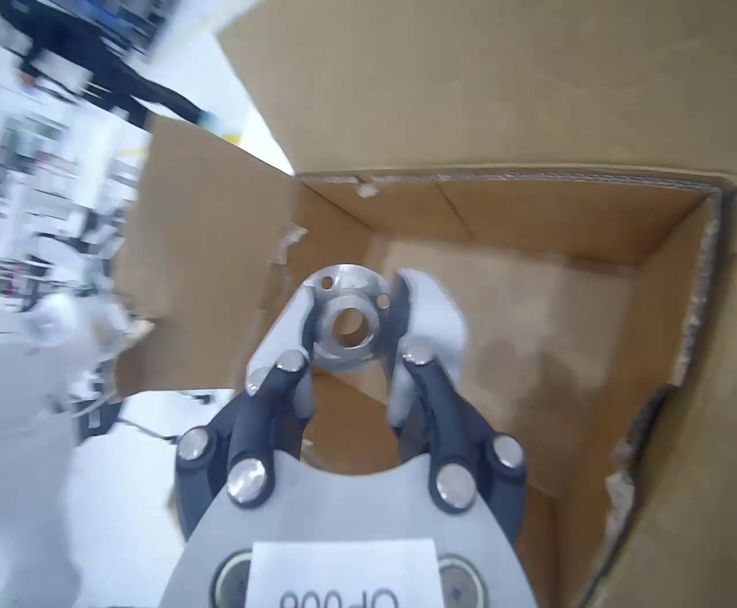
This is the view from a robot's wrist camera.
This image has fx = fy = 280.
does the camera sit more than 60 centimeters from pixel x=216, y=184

no

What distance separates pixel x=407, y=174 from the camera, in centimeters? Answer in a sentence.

Along the camera's viewing axis, pixel x=407, y=174 is 20.2 centimeters out.

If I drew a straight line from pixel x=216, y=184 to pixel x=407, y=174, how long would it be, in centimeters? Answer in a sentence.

The segment joining pixel x=216, y=184 and pixel x=407, y=174 has a length of 15.6 centimeters.

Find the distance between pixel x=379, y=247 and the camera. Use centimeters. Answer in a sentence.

In camera coordinates, pixel x=379, y=247 has a depth of 38.9 centimeters.

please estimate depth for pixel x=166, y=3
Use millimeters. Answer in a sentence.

The range from the camera to pixel x=166, y=3 is 3481 millimeters.

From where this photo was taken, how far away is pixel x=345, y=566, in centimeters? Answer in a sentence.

Pixel x=345, y=566 lies at roughly 4.5 centimeters from the camera.

